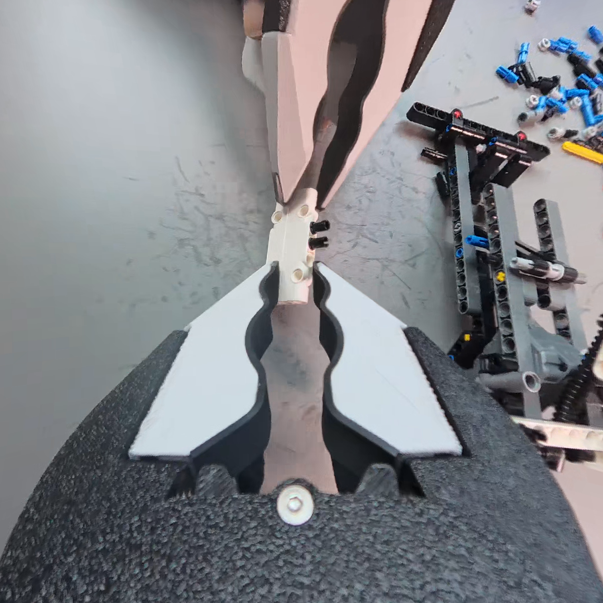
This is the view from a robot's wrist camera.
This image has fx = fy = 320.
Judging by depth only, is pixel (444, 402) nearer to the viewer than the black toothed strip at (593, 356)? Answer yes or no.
Yes

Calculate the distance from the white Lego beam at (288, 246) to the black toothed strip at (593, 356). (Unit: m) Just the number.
0.129

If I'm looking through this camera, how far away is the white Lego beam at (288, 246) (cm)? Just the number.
15.6

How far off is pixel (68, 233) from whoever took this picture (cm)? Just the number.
14.4

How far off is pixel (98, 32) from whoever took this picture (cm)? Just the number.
16.3

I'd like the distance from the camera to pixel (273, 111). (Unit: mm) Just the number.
132

